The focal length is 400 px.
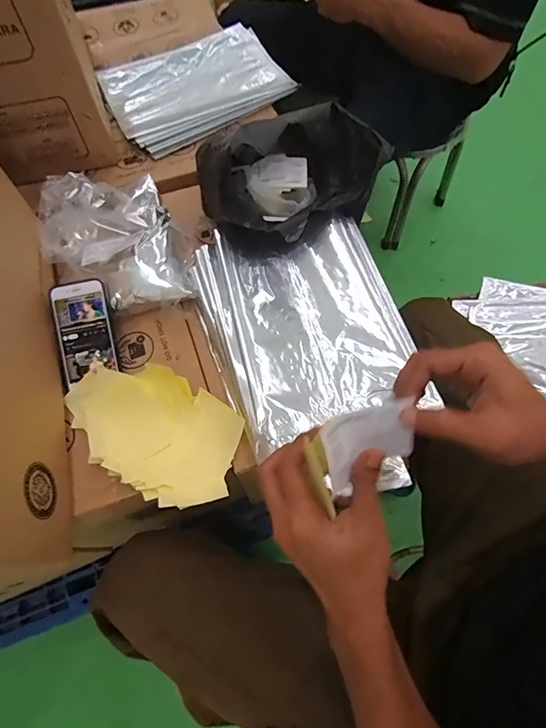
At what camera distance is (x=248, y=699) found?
0.364m

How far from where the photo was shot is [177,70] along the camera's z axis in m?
0.721

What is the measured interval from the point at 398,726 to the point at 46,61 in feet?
2.489

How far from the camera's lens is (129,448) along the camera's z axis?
0.437 meters

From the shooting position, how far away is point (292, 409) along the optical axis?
0.440m

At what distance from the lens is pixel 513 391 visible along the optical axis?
272 millimetres

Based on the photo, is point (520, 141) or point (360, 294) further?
point (520, 141)

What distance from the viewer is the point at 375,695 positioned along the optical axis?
0.874 ft

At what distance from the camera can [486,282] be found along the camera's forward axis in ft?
2.428

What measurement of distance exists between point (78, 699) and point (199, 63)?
50.05 inches

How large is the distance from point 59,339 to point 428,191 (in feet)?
3.677

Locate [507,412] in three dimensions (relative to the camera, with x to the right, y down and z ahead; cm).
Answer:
(15.8, 3.3, 26.7)

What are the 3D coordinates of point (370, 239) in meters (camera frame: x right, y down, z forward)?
(0.290, -0.372, 1.183)

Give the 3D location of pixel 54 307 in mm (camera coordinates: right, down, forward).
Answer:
(-269, -69, 487)

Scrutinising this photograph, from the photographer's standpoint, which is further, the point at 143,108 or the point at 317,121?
the point at 143,108

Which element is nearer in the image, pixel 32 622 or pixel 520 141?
pixel 32 622

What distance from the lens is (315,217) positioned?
541 millimetres

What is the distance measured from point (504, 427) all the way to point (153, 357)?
39.7cm

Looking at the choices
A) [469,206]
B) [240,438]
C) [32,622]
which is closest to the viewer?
[240,438]

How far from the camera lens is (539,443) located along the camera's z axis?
266 millimetres

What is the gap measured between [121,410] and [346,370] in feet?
0.865

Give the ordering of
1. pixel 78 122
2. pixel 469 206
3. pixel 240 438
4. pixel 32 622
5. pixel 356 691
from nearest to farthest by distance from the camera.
pixel 356 691 → pixel 240 438 → pixel 78 122 → pixel 32 622 → pixel 469 206

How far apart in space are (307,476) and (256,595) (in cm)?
22.2
